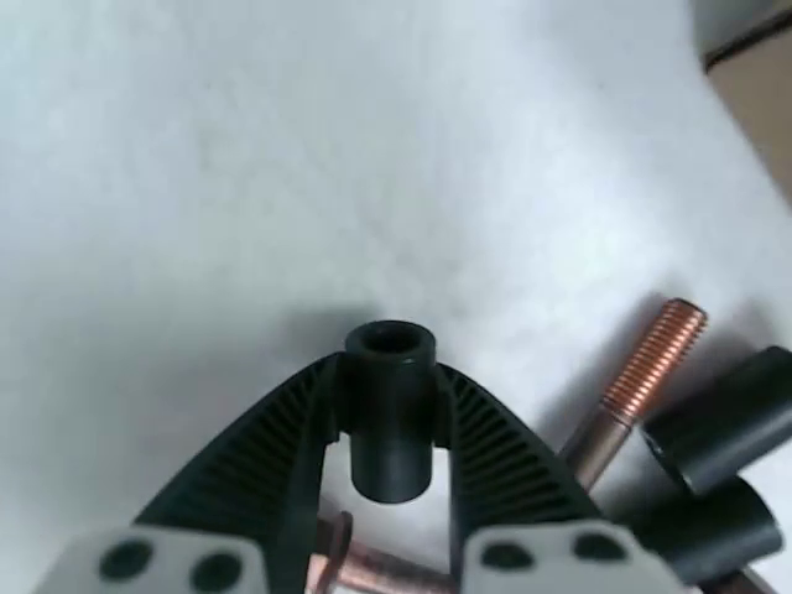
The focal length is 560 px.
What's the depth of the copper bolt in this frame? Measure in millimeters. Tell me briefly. The copper bolt sits about 122 millimetres away.
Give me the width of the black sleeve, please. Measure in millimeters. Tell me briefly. It measures about 19 millimetres.
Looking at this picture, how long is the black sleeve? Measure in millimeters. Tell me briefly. Probably 41 millimetres.
